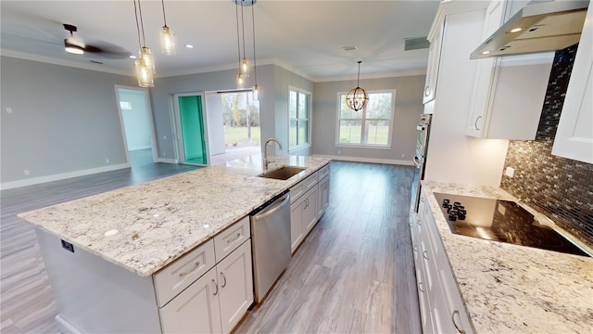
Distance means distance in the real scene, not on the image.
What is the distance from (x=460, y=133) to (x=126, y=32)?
182 inches

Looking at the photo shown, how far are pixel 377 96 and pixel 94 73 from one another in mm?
7694

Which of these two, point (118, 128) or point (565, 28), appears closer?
point (565, 28)

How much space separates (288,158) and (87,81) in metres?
5.87

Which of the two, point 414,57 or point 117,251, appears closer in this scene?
point 117,251

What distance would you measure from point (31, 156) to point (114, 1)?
4.57 metres

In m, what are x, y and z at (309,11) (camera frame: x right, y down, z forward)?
(0.15, -1.92, 2.75)

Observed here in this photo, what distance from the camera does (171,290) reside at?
1027 mm

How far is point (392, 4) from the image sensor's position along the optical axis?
260cm

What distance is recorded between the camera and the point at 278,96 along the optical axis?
5195 mm

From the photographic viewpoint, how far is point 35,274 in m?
2.15

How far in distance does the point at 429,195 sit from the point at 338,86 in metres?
6.13

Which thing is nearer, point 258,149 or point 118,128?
point 118,128

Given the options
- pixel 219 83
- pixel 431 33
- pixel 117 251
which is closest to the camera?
pixel 117 251

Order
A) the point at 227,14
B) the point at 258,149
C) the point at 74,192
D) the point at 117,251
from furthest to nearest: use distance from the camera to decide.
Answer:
the point at 258,149
the point at 74,192
the point at 227,14
the point at 117,251

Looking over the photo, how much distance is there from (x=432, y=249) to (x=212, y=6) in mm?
3279

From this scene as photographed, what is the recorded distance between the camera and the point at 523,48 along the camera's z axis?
1280 mm

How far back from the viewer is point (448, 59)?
6.27ft

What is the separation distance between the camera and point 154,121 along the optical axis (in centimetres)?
693

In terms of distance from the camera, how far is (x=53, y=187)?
4613 millimetres

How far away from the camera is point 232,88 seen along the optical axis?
18.3ft

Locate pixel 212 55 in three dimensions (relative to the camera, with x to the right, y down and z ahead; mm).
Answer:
(-1754, -2335, 4648)

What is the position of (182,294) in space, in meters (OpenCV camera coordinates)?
(-0.55, 0.62, 1.08)
